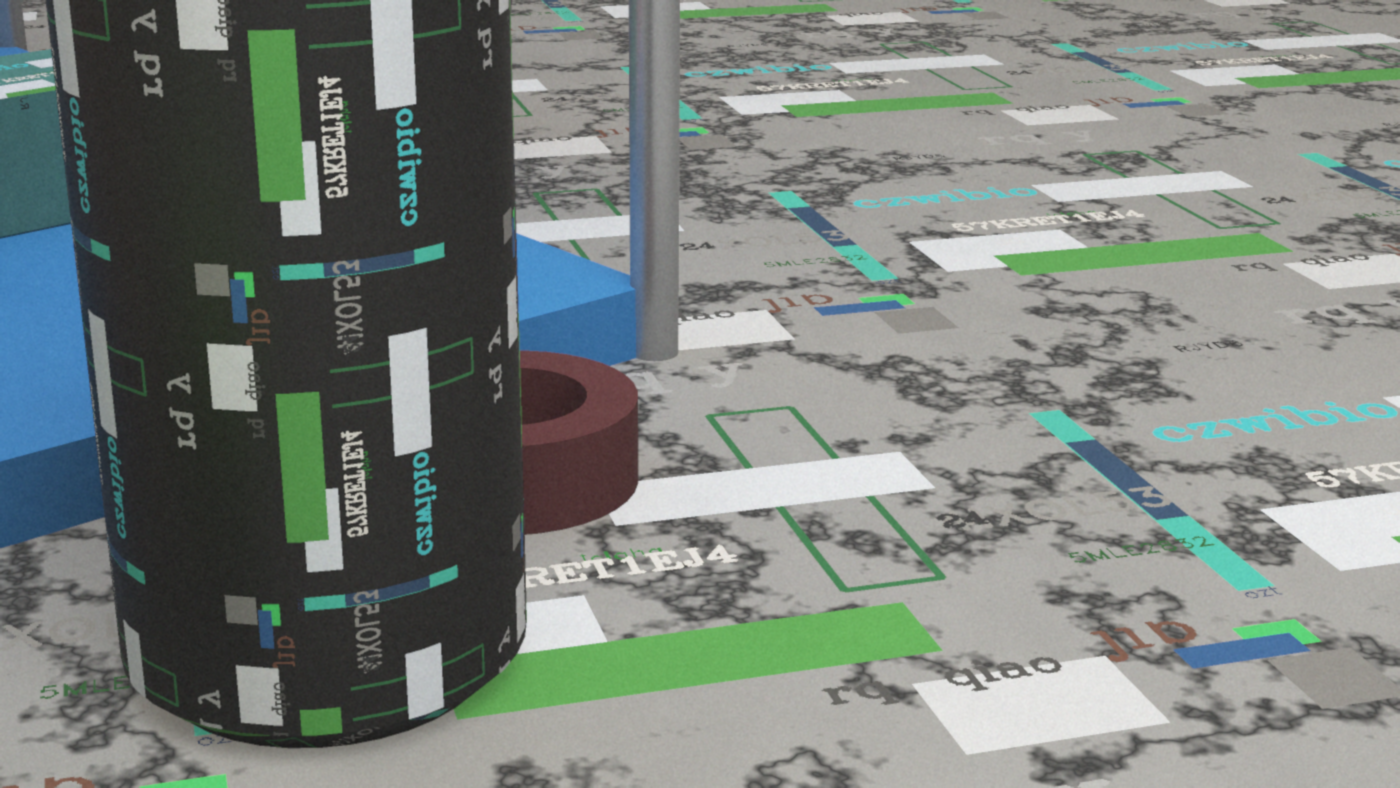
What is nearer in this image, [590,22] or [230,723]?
[230,723]

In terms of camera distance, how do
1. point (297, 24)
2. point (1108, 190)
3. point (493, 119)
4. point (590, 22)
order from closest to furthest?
1. point (297, 24)
2. point (493, 119)
3. point (1108, 190)
4. point (590, 22)

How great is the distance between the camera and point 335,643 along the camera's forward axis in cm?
29.7

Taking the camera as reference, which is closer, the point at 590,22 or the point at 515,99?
the point at 515,99

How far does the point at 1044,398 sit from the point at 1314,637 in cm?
11.7

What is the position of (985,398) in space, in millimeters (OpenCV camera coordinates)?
(66, 1, 452)

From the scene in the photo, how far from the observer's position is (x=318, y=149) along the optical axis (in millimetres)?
269

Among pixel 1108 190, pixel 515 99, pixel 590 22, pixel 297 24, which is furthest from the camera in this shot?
pixel 590 22

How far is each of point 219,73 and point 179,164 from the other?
1.5 centimetres

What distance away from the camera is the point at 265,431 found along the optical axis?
0.283 metres

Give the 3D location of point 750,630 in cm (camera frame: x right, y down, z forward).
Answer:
(0.9, 4.2, 34.7)

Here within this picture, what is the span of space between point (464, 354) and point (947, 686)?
0.102m

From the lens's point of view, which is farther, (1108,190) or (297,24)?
(1108,190)

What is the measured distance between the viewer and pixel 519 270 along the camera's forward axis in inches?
18.91

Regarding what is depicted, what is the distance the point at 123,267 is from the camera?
11.05 inches

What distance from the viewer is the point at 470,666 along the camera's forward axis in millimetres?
313

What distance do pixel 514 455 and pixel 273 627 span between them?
0.155 feet

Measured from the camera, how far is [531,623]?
0.349 metres

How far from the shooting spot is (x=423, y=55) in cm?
27.3

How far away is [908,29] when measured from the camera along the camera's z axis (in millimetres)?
857

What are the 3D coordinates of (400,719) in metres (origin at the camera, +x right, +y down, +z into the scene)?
(-0.047, 0.051, 0.306)

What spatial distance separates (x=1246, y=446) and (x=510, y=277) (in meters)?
0.195

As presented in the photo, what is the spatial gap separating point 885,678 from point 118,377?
0.443 feet
